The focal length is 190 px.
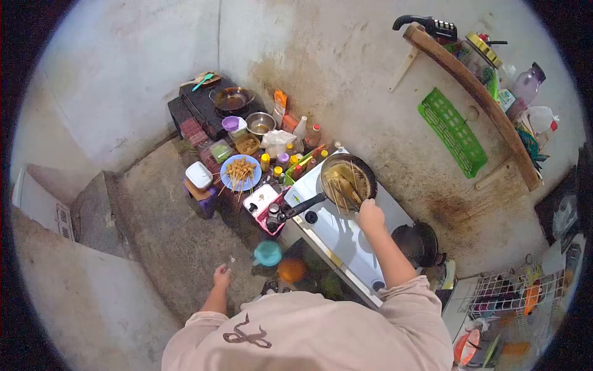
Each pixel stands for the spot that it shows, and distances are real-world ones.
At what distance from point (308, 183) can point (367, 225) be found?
0.360 m

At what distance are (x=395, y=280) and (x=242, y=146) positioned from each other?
40.66 inches

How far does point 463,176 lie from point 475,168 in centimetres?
9.6

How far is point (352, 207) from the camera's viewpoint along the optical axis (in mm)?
752

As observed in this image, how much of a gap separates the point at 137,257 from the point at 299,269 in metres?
1.285

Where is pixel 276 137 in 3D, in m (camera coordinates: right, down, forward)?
(-0.135, -0.291, 1.019)

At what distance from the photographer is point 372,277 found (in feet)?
2.323

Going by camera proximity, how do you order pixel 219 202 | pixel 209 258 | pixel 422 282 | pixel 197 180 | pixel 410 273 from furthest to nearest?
pixel 219 202 > pixel 209 258 > pixel 197 180 > pixel 410 273 > pixel 422 282

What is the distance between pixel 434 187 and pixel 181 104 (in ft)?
5.863

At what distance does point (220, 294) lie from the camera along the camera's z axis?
0.483 meters

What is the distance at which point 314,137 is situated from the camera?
1059 mm

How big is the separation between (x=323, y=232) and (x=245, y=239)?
832 mm

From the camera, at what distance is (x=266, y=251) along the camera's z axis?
1101mm

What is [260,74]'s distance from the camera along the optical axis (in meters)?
1.089

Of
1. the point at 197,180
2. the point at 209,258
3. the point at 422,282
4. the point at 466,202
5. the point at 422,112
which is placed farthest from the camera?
the point at 209,258

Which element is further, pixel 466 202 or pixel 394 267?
pixel 466 202

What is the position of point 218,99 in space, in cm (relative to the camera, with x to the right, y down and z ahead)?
(-57.6, -63.2, 113.0)

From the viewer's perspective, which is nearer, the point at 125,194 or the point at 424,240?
the point at 424,240

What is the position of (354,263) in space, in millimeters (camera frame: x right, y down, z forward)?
(225, 302, 730)

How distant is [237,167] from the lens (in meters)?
1.011

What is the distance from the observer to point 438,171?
2.097 feet

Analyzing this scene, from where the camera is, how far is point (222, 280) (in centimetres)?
54.3

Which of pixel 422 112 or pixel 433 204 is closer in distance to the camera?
pixel 422 112
